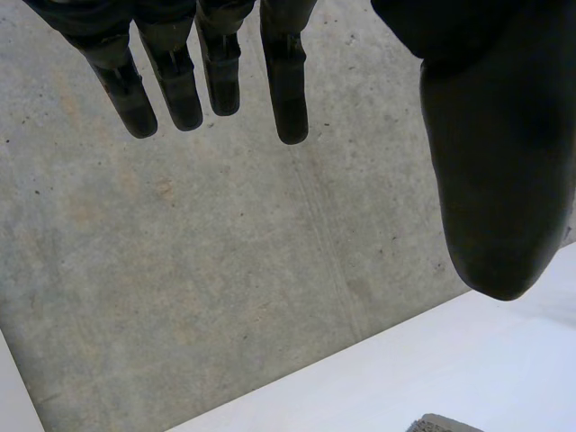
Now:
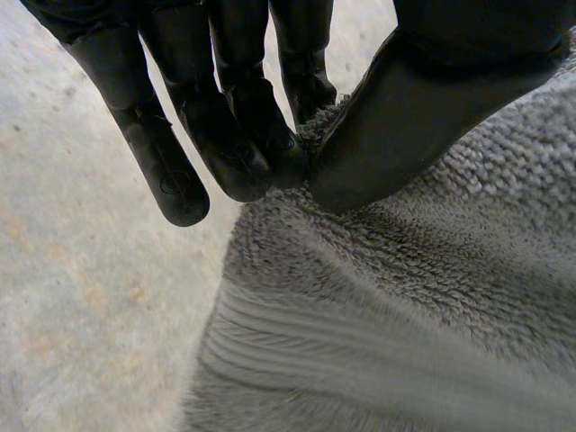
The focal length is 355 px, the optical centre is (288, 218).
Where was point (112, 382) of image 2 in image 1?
[131, 259]
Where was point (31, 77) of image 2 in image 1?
out of view
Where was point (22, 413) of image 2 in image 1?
[59, 264]
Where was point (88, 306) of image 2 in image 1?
[122, 191]
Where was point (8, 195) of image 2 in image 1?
[67, 72]
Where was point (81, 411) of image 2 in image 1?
[104, 276]
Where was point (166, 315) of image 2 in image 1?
[186, 215]
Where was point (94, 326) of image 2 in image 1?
[124, 209]
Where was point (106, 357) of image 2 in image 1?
[130, 238]
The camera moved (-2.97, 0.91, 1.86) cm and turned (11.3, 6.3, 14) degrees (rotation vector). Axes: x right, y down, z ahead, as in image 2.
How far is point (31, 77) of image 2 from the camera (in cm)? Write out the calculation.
Match in image 1: out of view, so can't triangulate
Estimated depth ≈ 58.7 cm
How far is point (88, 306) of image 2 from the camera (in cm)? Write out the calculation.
Match in image 1: (122, 191)
Lens distortion: small
Corrected for the turn = (122, 191) rotated by (-11.3, -6.3, -14) degrees = (76, 311)
Disparity in x = 76 - 88 = -12 px
Pixels from centre = 76 - 288 = -212 px
Depth = (focal length * move right - pixels from centre * move ahead) / disparity = (355 * (-2.97) - (-212) * 1.86) / (-12) = (-1054.35 - (-394.32)) / (-12) = -660.03 / (-12) = 55.0 cm
